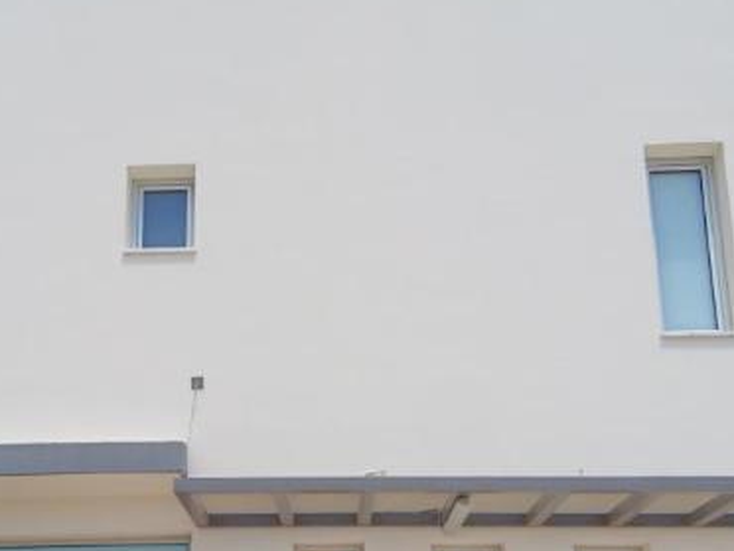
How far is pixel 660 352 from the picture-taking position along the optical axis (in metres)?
8.54

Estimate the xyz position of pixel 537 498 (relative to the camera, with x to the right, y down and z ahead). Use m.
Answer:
(1.15, 1.53, 7.79)

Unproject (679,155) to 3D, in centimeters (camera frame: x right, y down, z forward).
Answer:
(246, -95, 931)

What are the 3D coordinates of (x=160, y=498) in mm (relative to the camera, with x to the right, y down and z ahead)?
(-1531, 1657, 8144)

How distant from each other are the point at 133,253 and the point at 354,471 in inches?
94.8

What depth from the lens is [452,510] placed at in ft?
25.9

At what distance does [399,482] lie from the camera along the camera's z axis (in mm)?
7460

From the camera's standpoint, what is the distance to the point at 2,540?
26.8 feet

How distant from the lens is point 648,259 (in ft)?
28.9

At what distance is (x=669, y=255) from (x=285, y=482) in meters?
3.68

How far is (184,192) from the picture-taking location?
29.9 ft

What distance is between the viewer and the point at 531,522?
26.9 ft

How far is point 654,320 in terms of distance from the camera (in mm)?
8637

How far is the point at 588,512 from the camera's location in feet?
26.6
